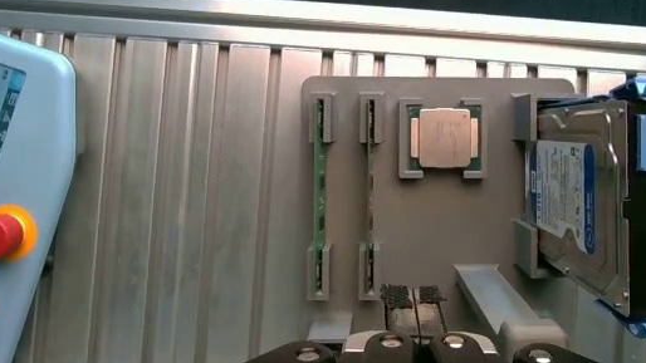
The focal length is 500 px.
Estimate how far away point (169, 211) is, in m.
0.372
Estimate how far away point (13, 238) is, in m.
0.316
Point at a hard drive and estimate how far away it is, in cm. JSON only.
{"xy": [600, 210], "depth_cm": 25.2}
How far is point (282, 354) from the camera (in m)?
0.098
